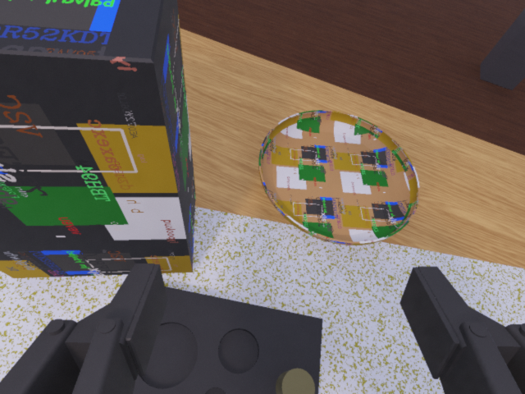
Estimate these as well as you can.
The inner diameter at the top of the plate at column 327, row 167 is 15.4 centimeters.
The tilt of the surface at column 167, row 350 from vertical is 90 degrees.
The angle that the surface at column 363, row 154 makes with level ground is 0 degrees.
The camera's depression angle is 57 degrees.
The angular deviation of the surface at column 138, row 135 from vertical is 0 degrees.
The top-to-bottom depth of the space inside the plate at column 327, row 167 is 1.7 centimeters.
